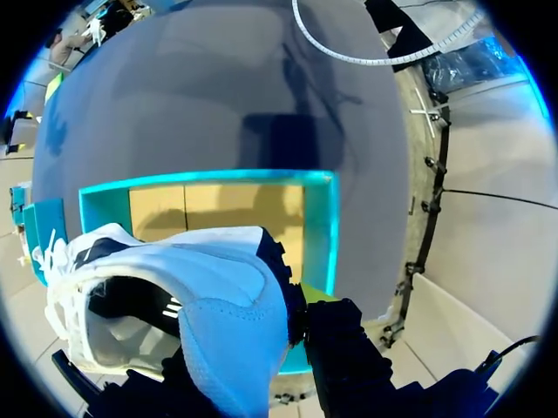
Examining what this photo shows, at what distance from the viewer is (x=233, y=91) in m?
0.283

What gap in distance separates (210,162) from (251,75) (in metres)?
0.189

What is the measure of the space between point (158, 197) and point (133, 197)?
0.227ft

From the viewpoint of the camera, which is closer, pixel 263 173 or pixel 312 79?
pixel 263 173

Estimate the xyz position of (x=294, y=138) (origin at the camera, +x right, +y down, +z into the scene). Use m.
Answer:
(0.029, -0.129, 0.301)

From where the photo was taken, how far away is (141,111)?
0.901 ft

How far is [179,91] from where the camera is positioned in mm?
275

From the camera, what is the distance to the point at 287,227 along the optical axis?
0.317 metres

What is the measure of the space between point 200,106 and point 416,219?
155.7cm

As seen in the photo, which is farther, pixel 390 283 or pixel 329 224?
pixel 390 283

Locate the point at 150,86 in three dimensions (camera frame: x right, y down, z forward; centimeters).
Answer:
(-28.8, -28.7, 26.6)

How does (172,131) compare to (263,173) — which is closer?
(263,173)

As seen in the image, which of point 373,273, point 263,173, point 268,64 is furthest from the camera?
point 373,273

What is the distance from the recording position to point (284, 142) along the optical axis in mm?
301

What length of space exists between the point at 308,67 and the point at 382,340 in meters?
2.150

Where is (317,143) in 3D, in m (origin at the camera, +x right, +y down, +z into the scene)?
(0.071, -0.123, 0.304)

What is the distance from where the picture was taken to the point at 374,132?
0.304 metres

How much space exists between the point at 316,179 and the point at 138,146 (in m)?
0.363

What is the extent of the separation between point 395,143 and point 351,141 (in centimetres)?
10.9

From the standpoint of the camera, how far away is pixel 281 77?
0.926 feet

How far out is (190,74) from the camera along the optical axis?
0.270 meters

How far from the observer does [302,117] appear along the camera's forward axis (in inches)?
11.66

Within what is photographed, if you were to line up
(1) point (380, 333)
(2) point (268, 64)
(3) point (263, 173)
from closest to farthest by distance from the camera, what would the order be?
(3) point (263, 173), (2) point (268, 64), (1) point (380, 333)
